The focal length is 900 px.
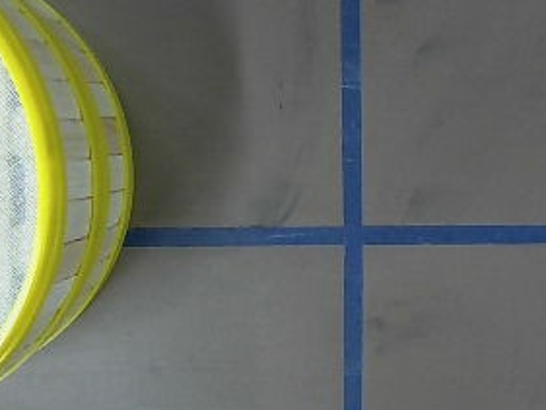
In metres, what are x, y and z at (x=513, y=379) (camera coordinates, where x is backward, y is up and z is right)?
(-0.468, -0.093, 0.128)

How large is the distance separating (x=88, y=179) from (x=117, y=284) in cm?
9.9

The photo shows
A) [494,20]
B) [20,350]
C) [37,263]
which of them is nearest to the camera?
[37,263]

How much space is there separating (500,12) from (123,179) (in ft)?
0.68

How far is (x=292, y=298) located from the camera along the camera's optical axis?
47.5 centimetres

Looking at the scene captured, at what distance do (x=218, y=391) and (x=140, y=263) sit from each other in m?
0.08

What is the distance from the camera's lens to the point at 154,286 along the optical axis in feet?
1.58

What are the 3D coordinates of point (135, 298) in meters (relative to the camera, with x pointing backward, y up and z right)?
(-0.482, -0.050, -0.073)

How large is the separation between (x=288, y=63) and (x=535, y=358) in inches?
7.95

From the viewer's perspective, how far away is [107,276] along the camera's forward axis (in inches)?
18.93

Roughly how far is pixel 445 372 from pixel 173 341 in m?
0.15

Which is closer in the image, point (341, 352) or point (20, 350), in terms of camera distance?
point (20, 350)

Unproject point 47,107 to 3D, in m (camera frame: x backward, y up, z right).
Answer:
(-0.356, 0.037, -0.087)

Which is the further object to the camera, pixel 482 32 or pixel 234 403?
pixel 234 403

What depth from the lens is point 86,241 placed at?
39.9 centimetres

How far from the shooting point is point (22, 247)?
395 mm

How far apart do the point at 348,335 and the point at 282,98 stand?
0.424 feet

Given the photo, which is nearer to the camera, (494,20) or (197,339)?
(494,20)

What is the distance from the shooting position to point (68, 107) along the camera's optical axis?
0.39m

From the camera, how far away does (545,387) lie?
1.531 ft

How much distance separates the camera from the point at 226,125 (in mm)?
469

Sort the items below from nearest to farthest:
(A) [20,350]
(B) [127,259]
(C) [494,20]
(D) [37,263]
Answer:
1. (D) [37,263]
2. (A) [20,350]
3. (C) [494,20]
4. (B) [127,259]

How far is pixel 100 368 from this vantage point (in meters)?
0.49
